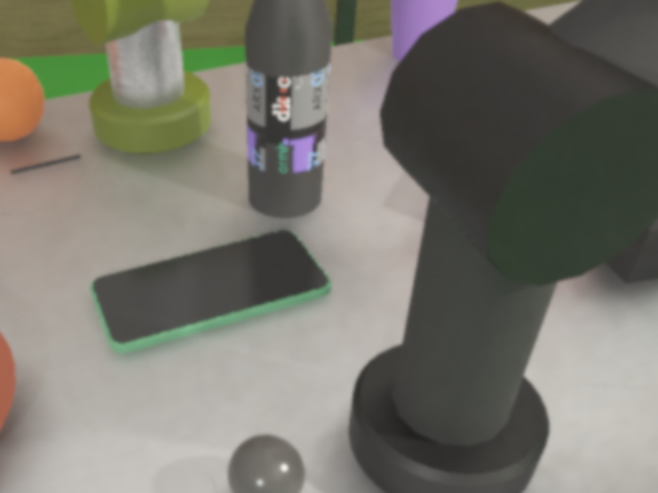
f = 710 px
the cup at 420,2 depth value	75.4cm
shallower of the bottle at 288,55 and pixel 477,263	pixel 477,263
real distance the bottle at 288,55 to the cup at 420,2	31.3cm
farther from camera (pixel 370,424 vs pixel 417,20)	pixel 417,20
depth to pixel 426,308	31.9cm
